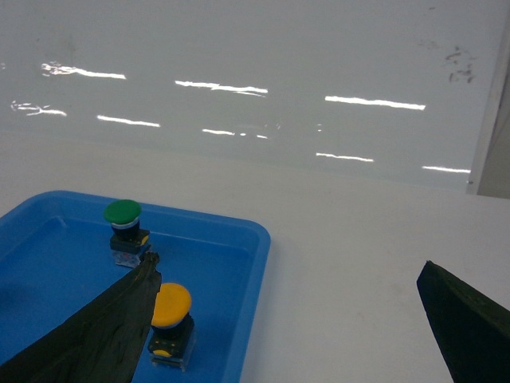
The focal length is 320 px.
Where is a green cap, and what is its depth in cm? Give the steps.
Pixel: (121, 211)
Edges: (103, 212), (140, 212)
Size in the image = 140 - 103 = 37 px
Physical size ≈ 3.9 cm
Depth = focal length · physical size / size in the image = 320 · 3.9 / 37 = 33.7 cm
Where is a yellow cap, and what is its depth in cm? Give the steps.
Pixel: (172, 306)
Edges: (168, 326), (176, 284)
Size in the image = √((176 - 168)² + (326 - 284)²) = 43 px
Physical size ≈ 3.4 cm
Depth = focal length · physical size / size in the image = 320 · 3.4 / 43 = 25.3 cm
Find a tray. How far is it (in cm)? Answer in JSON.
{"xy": [57, 265], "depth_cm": 37.4}
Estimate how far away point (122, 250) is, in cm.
35.9
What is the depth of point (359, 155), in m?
0.589
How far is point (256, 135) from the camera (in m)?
0.607
